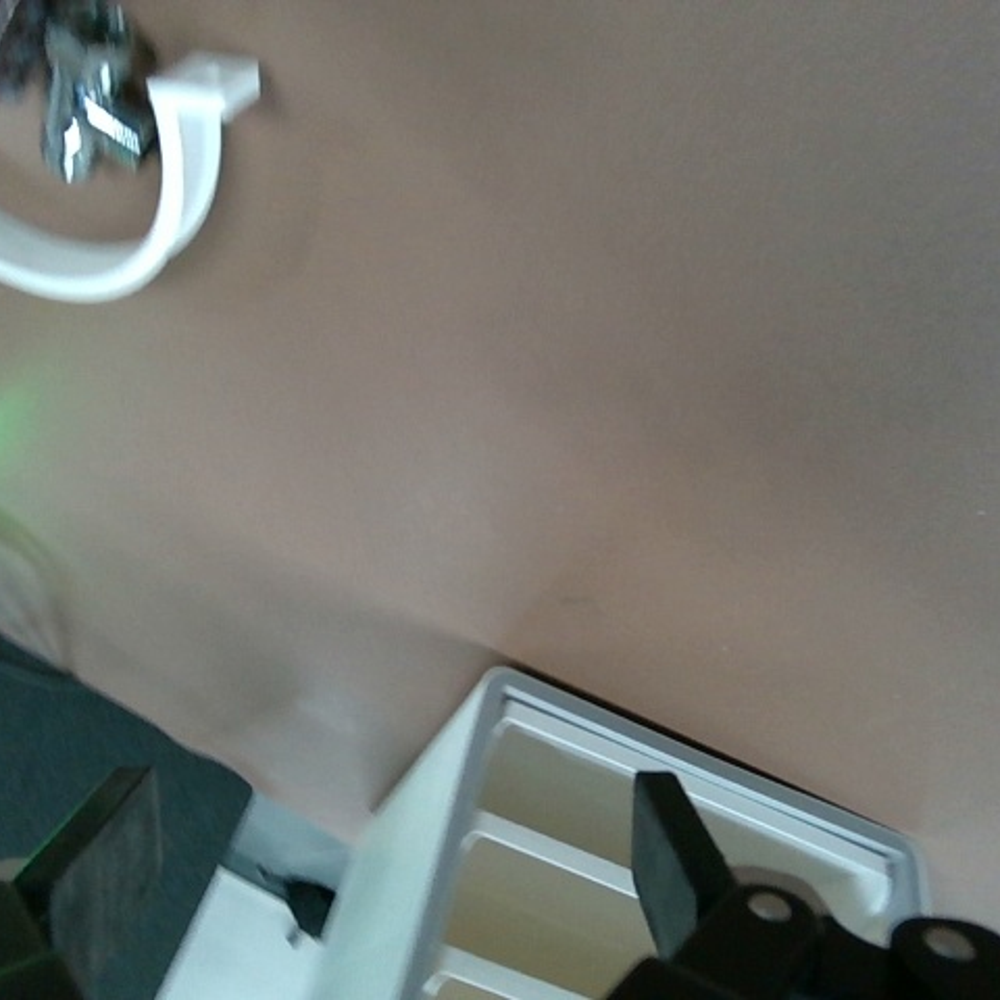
the white curved strip @ x=201, y=92 range from camera = 23.9 centimetres
in-plane offset from the gripper's centerline to the white curved strip @ x=201, y=92 = left 6.3 centimetres, up 17.9 centimetres
